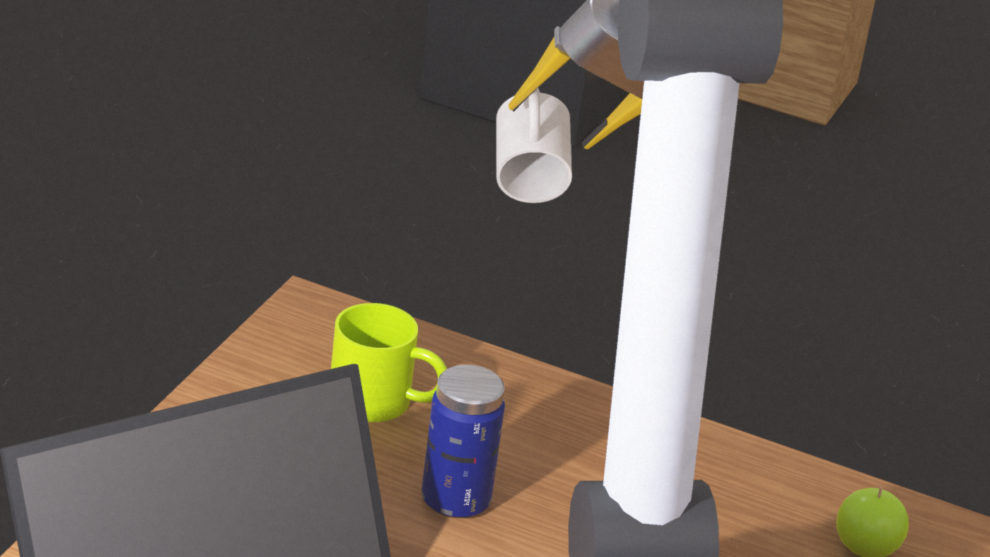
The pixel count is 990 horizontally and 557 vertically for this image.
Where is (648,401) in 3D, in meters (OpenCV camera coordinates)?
(0.115, 0.092, 1.858)

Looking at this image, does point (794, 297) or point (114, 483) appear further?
point (794, 297)

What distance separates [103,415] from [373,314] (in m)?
1.22

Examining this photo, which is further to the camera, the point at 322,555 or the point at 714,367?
the point at 714,367

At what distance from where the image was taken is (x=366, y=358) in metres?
2.19

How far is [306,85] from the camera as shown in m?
4.23

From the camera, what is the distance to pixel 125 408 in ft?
11.15

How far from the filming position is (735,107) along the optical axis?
1797mm

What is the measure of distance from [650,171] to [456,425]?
14.15 inches

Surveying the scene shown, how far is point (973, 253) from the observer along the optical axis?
4009 mm

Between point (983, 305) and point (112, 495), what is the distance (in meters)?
2.25

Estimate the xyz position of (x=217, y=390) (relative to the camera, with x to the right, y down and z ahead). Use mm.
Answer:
(-251, 102, 2238)

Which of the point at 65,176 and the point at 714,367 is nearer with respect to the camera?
the point at 714,367

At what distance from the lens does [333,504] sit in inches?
78.28

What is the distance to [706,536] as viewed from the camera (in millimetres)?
1899

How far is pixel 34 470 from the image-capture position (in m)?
1.86

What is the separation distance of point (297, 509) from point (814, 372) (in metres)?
1.81
